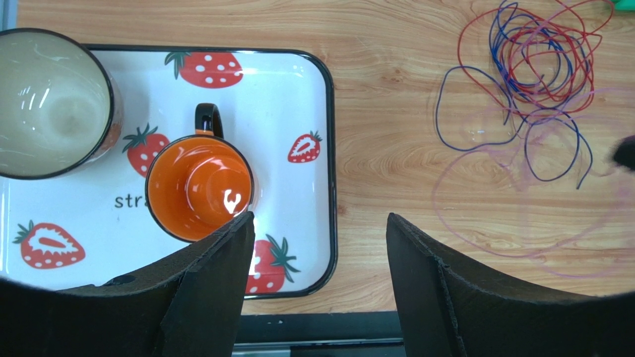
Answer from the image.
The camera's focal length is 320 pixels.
The pale bowl near [52, 104]: still ahead of the fingertips after they advance 7.2cm in the direction they face? Write 1 for yes and 0 for no. 1
Is the orange mug near [200, 186] positioned less than 50cm from the arm's fingertips? Write 1 for yes and 0 for no. 1
How far the fingers are from the white strawberry tray near [332, 148]? Answer in a sentence. It's 21.2cm.
Side offset from my fingertips to the pale bowl near [52, 104]? Reply in plain English. 26.6cm to the left to line up with the pale bowl near [52, 104].
